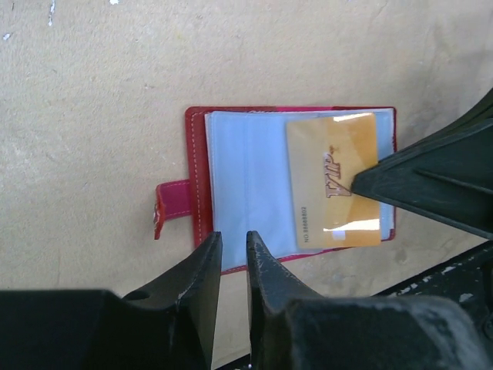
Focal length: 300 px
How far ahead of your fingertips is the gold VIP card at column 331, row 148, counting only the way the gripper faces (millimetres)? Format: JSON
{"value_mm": 64}
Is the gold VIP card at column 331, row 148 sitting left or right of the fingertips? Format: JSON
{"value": "right"}
